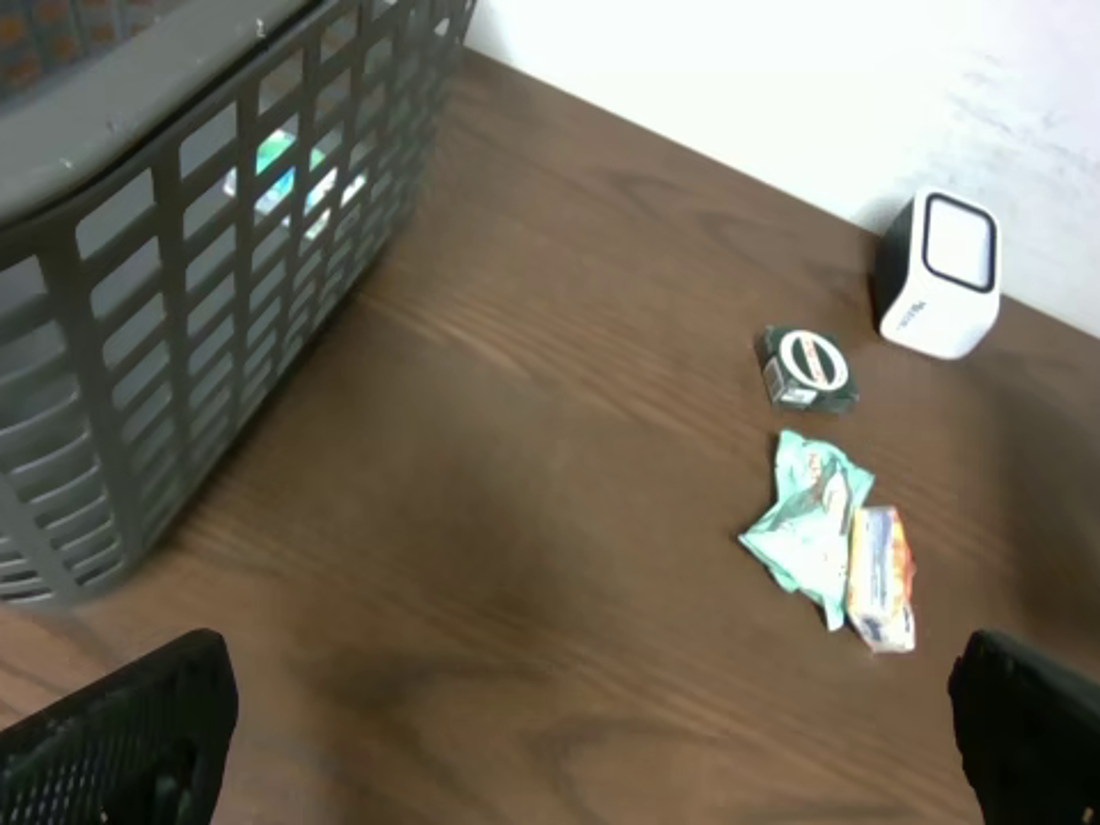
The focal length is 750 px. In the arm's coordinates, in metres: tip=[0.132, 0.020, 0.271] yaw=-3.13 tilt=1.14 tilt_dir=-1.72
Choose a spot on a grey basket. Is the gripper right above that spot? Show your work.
Grey basket: pixel (101, 278)
Going straight down, the gripper lands: below the image
Error right in the image ≈ -0.103 m
Error up in the image ≈ 0.104 m
Image right, in the arm's axes = (cos(yaw), sin(yaw)) = (cos(-3.13), sin(-3.13)) = (-1.000, -0.012)
Image up, in the arm's axes = (-sin(yaw), cos(yaw)) = (0.012, -1.000)
Move = error right × image right + error up × image up = -0.103 × (-1.000, -0.012) + 0.104 × (0.012, -1.000) = (0.104, -0.103) m
Target = tip + move = (0.132, 0.020) + (0.104, -0.103) = (0.236, -0.083) m
Length of the move = √(0.104² + (-0.103)²) = 0.146 m
Lined up (within 0.02 m)? 0.146 ≥ 0.02, so no
